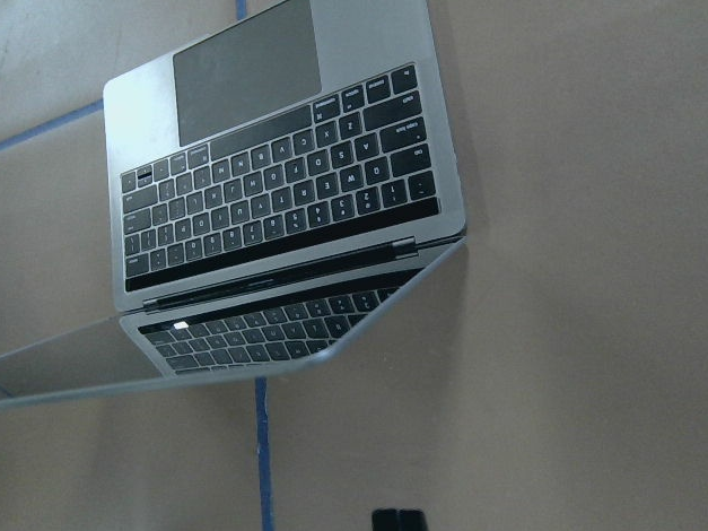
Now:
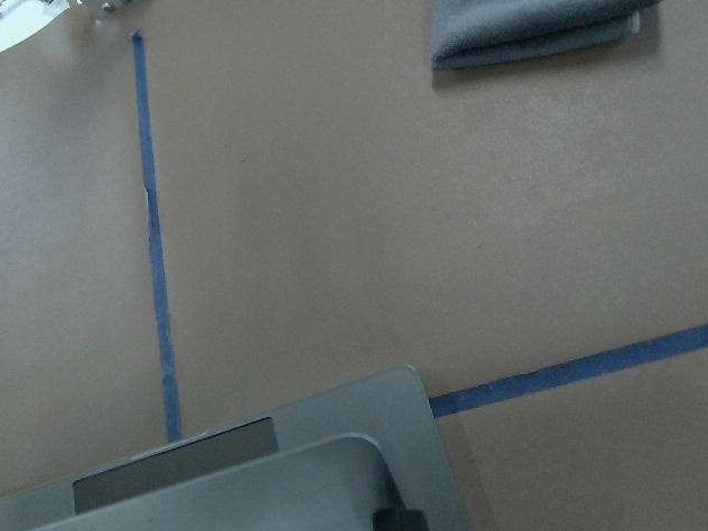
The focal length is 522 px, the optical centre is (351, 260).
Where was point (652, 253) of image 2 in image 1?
out of view
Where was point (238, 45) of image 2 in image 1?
out of view
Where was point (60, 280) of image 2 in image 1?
out of view
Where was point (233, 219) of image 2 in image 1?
out of view
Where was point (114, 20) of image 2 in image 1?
out of view
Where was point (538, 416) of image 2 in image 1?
out of view
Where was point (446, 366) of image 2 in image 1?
out of view
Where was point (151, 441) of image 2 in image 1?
[225, 29]
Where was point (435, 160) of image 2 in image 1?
out of view
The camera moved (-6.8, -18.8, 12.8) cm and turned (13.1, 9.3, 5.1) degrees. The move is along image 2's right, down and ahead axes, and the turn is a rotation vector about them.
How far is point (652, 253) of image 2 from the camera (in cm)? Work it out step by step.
Match in image 1: out of view, so can't triangulate
Depth ≈ 25.9 cm
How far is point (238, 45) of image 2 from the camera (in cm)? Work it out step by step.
Match in image 1: out of view, so can't triangulate
Depth ≈ 39.2 cm
